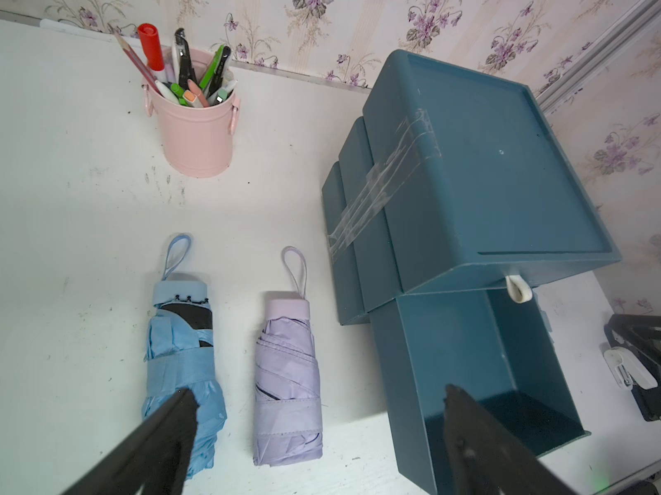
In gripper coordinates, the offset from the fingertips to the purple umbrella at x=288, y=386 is 3.9 centimeters to the left, 17.3 centimeters down and 13.9 centimeters forward.
